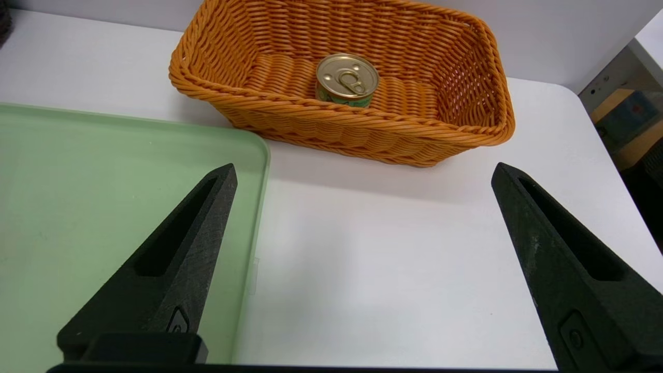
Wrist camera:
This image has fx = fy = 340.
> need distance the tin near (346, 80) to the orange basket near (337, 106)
Roughly 9.5cm.
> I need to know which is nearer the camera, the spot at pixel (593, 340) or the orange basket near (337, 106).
The spot at pixel (593, 340) is closer to the camera.
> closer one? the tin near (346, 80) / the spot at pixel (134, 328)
The spot at pixel (134, 328) sits closer.
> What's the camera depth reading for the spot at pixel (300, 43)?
Estimated at 40.4cm.
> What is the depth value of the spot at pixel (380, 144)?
That's 31.5cm.
